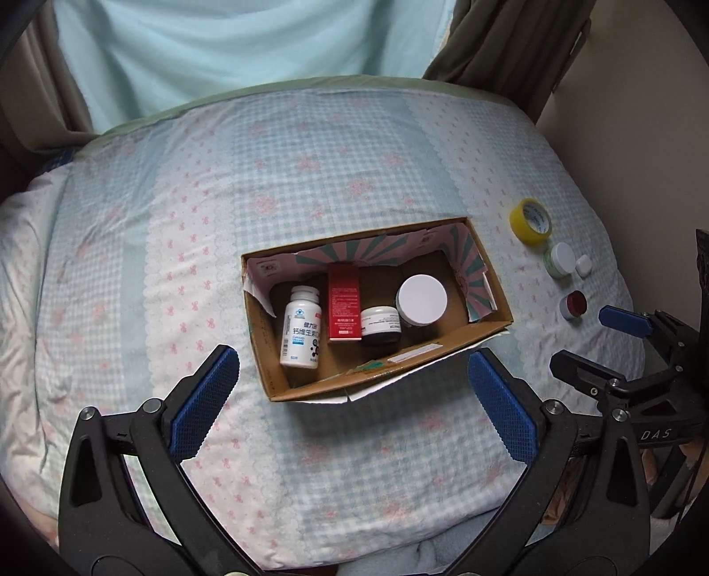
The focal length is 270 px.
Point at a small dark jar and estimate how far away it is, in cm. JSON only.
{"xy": [380, 324], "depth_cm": 34.1}
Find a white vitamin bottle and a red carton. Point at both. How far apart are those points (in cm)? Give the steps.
White vitamin bottle: pixel (302, 327), depth ~ 32.9 cm
Red carton: pixel (343, 307), depth ~ 35.5 cm
Difference in the image plane ~ 5.4 cm
Depth difference = 35.5 - 32.9 = 2.6 cm
Total distance = sqrt(difference in the image plane**2 + depth difference**2) = sqrt(5.4**2 + 2.6**2) = 6.0 cm
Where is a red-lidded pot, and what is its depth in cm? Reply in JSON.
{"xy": [572, 305], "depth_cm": 41.2}
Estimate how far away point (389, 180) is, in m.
0.491
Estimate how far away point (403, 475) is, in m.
0.305
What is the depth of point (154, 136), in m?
0.471
